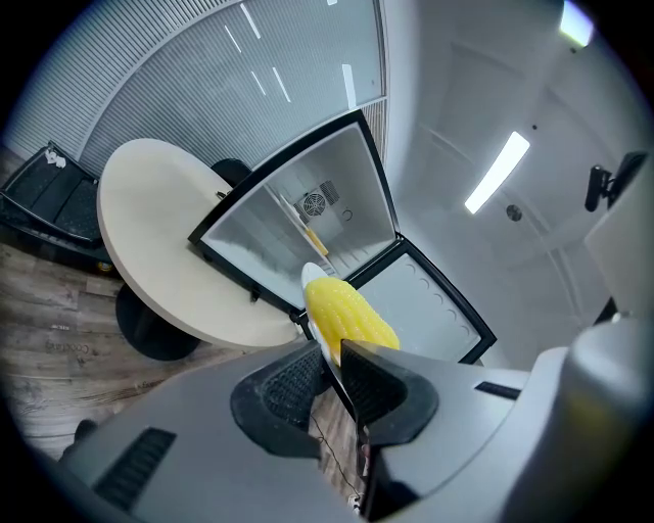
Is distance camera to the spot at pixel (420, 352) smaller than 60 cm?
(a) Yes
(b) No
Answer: (a)
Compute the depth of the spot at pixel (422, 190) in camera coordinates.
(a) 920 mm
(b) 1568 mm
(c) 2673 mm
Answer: (c)
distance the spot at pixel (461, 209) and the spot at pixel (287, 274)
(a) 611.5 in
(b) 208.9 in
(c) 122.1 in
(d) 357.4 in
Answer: (c)
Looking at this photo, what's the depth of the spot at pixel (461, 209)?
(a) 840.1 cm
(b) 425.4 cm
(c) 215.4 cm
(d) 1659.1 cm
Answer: (c)
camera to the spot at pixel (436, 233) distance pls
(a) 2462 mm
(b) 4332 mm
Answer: (a)
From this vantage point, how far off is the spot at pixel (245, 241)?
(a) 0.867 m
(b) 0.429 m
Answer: (b)
